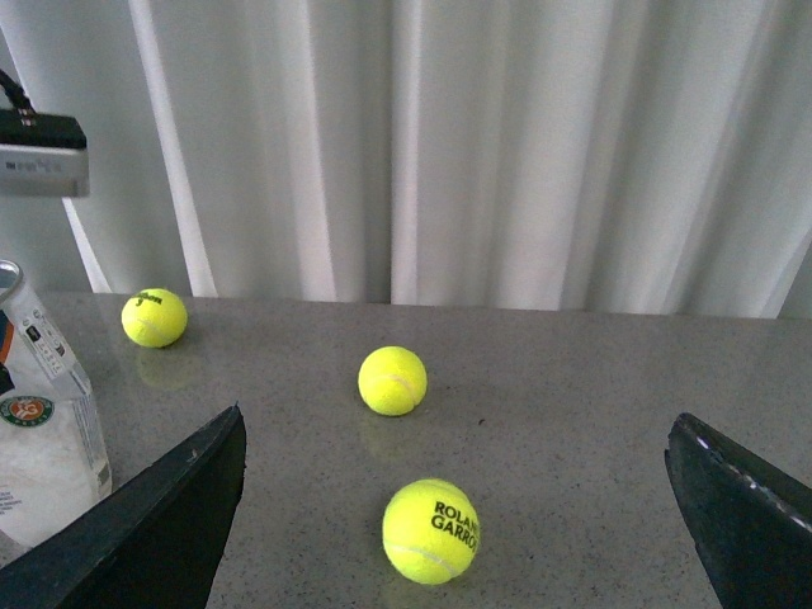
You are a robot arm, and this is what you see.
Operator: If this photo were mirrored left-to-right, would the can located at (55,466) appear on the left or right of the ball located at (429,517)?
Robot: right
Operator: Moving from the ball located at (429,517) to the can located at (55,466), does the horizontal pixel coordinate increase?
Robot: no
